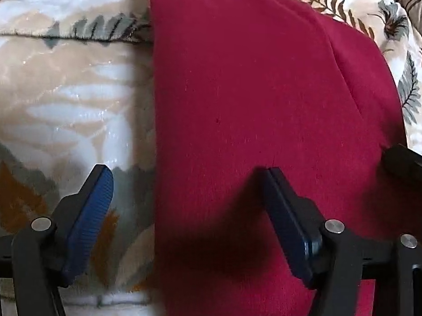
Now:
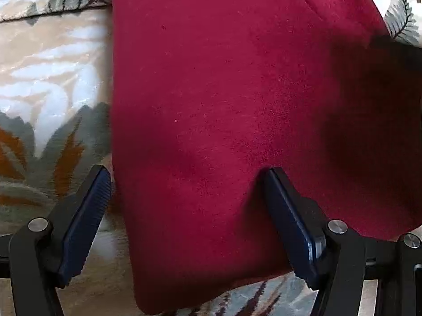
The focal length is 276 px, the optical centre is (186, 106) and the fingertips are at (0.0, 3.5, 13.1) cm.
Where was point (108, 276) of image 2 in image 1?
out of view
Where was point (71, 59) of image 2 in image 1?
[99, 104]
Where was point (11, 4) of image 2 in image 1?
[28, 16]
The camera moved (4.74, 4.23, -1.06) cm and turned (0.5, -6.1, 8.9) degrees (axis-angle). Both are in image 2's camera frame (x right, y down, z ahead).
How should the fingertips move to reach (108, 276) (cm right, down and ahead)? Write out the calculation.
In image 1: out of view, so can't triangulate
Depth by eye ≈ 11.6 cm
Right of the camera ≈ -3.9 cm
Down from the camera ≈ 8.6 cm
From the fingertips = (right, down, depth) - fingertips = (-3.9, 8.6, 11.6) - (0.0, 3.5, 13.1) = (-3.9, 5.1, -1.5) cm
Between the fingers? no
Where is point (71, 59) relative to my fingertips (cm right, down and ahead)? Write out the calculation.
In image 1: (99, 104)
Lens distortion: too large to triangulate
Depth by eye ≈ 18.8 cm
Right of the camera ≈ -8.4 cm
Down from the camera ≈ -3.4 cm
From the fingertips = (right, down, depth) - fingertips = (-8.4, -3.4, 18.8) - (0.0, 3.5, 13.1) = (-8.4, -6.9, 5.7) cm
Between the fingers? no
